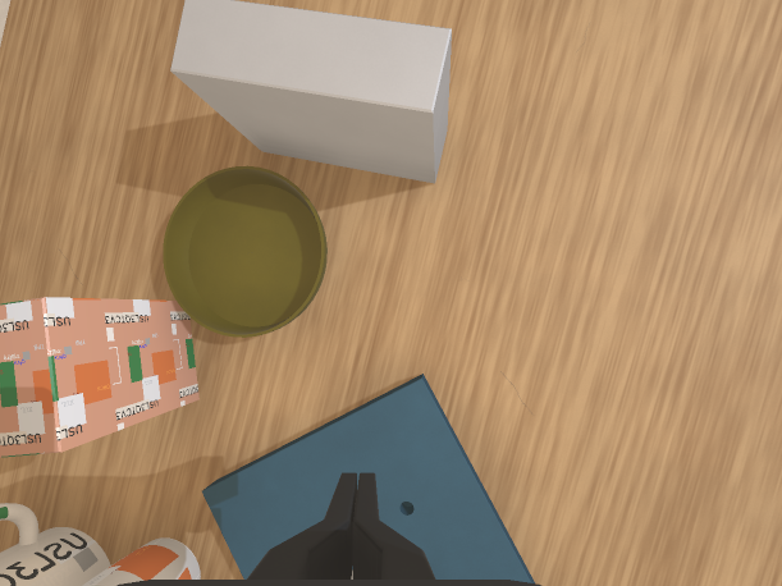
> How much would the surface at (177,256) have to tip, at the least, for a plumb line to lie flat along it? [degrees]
Roughly 13 deg.
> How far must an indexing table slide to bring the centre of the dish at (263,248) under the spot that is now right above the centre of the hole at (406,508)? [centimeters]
Roughly 18.6 cm.
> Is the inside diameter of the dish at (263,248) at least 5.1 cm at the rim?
Yes.
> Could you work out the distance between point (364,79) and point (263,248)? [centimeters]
Roughly 13.4 cm.
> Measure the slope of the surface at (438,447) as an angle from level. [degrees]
Roughly 0 deg.
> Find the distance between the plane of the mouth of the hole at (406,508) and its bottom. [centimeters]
Roughly 1.0 cm.
